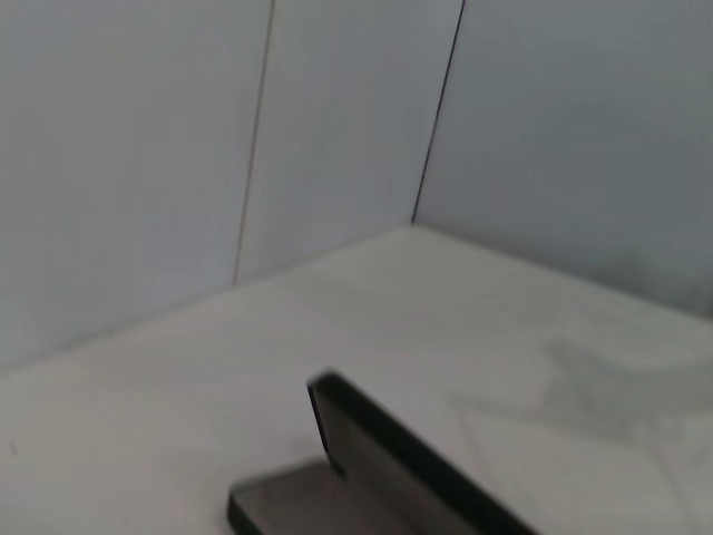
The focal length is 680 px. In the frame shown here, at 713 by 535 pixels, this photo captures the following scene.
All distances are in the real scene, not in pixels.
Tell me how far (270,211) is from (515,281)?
1.159 ft

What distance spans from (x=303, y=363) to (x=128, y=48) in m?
0.262

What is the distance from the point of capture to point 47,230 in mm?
425

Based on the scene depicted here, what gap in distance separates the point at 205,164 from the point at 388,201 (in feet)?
1.251

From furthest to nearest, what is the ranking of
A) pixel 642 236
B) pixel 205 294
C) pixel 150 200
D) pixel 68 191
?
1. pixel 642 236
2. pixel 205 294
3. pixel 150 200
4. pixel 68 191

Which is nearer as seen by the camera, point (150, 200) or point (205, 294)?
point (150, 200)

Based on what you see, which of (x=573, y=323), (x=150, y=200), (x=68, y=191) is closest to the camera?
(x=68, y=191)

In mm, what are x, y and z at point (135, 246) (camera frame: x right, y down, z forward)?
(-156, -18, 498)

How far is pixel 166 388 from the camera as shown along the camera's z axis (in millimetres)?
472

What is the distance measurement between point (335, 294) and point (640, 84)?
45.6 cm

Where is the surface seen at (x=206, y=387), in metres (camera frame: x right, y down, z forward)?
(-0.101, 0.082, 0.482)

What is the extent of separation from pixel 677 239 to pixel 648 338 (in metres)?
0.176

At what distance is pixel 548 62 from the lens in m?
0.850

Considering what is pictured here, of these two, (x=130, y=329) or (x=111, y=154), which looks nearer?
(x=111, y=154)

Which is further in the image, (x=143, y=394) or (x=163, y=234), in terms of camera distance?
(x=163, y=234)

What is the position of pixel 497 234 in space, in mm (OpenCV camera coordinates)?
(202, -50, 927)

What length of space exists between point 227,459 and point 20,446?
0.381 feet

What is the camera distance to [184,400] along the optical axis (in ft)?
1.515

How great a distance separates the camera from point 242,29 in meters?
0.520

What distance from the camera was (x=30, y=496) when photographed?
35.4 centimetres

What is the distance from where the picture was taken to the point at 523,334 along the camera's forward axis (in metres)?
0.683

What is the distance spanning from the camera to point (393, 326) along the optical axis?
645 millimetres

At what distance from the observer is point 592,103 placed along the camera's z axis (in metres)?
0.843
